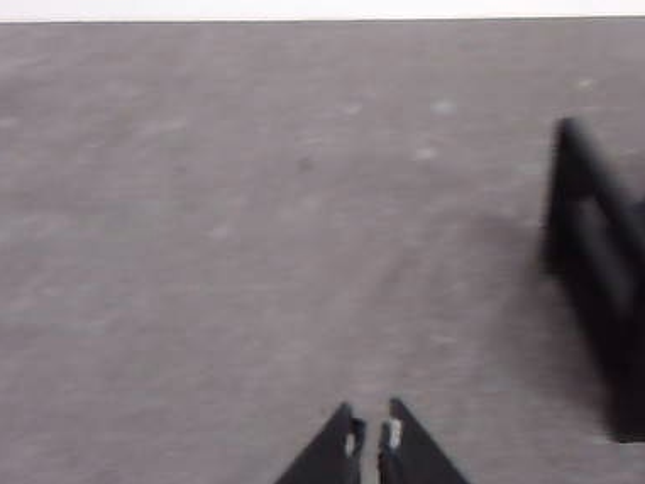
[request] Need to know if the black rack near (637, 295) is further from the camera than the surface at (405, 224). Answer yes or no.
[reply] no
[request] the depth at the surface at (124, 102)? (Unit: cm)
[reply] 57.3 cm
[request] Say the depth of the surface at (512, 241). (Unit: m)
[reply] 0.400 m
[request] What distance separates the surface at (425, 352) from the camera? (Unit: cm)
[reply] 33.2 cm
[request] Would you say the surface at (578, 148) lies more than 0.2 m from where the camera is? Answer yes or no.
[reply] yes
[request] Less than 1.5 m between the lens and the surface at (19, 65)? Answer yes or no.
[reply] yes
